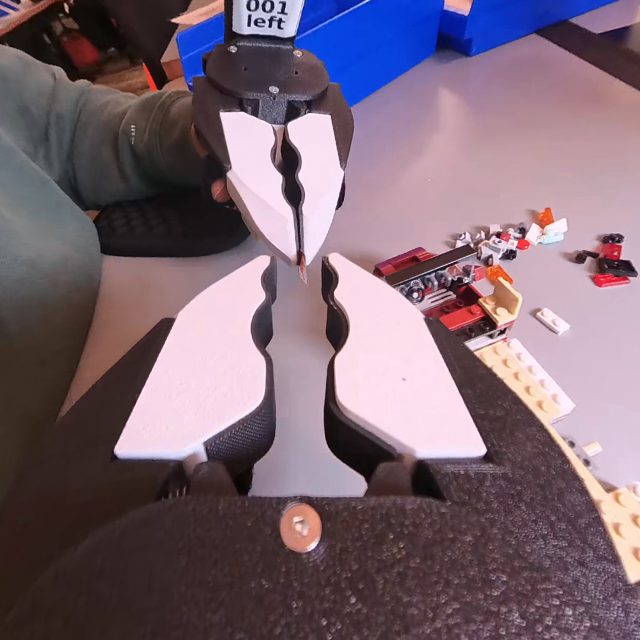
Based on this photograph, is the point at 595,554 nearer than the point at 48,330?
Yes

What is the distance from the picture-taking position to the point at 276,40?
19.9cm

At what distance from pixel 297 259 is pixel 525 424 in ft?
0.383

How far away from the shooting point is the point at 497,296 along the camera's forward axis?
18.2 cm

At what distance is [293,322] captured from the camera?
0.254 meters

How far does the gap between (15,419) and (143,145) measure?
0.234 metres

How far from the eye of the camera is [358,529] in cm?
5.3

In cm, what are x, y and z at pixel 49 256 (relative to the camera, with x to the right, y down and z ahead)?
(-21.1, -5.1, 25.8)

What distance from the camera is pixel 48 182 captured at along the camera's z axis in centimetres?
27.9

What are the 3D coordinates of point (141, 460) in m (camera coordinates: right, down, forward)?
(-0.032, 0.024, 0.063)

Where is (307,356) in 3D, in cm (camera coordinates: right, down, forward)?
(-0.9, 2.2, 23.7)

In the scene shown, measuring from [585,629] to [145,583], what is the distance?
0.173ft

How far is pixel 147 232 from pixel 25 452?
190 millimetres

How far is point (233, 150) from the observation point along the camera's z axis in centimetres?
16.6

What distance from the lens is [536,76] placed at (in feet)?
1.249

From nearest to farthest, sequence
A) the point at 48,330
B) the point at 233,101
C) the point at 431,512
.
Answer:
the point at 431,512, the point at 233,101, the point at 48,330

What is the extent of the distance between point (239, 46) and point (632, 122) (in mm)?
346

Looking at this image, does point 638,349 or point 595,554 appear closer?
point 595,554

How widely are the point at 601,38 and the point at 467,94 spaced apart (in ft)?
0.599

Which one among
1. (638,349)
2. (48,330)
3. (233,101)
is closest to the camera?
(233,101)

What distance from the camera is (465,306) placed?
0.210 m

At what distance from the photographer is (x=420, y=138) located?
1.157 feet
